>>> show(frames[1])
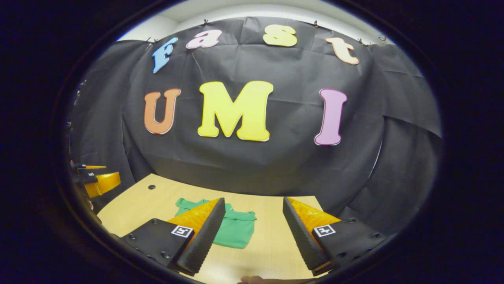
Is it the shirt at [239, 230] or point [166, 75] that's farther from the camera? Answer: Point [166, 75]
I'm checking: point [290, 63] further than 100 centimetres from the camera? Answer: No
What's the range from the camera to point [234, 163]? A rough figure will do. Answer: Approximately 60 centimetres
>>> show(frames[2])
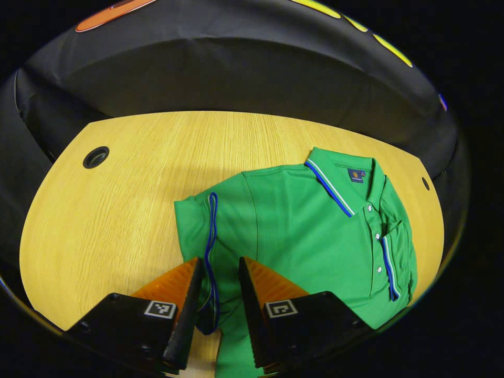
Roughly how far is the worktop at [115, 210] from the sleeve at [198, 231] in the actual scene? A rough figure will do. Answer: Approximately 10 centimetres
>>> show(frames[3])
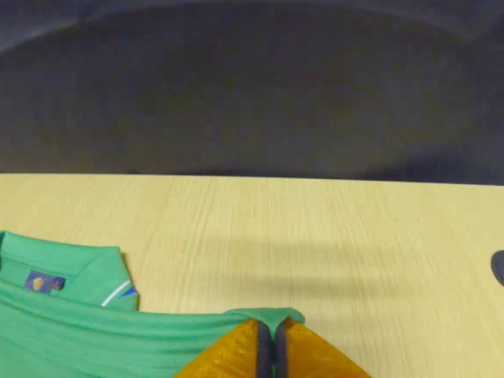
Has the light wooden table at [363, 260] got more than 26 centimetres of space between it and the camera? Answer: No
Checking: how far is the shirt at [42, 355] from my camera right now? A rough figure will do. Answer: Approximately 11 centimetres
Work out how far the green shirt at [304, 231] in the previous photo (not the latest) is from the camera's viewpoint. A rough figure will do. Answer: Approximately 16 centimetres
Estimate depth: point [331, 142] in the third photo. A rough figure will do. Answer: Approximately 25 centimetres
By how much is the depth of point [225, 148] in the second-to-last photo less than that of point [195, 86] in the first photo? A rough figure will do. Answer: 32 centimetres
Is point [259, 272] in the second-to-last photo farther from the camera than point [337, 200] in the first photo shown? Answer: No
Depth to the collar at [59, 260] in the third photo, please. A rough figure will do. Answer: Approximately 17 centimetres
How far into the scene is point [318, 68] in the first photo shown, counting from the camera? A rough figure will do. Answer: Approximately 43 centimetres
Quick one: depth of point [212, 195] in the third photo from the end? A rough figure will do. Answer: Approximately 64 centimetres
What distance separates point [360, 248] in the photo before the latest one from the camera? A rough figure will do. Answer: Approximately 15 centimetres
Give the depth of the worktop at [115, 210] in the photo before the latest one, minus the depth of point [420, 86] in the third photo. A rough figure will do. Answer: -6 centimetres
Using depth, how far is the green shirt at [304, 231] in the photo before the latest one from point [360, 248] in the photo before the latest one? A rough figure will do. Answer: Approximately 8 centimetres
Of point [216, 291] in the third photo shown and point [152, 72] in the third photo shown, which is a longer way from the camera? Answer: Point [152, 72] in the third photo shown
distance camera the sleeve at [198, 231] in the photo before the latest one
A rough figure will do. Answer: Approximately 14 centimetres
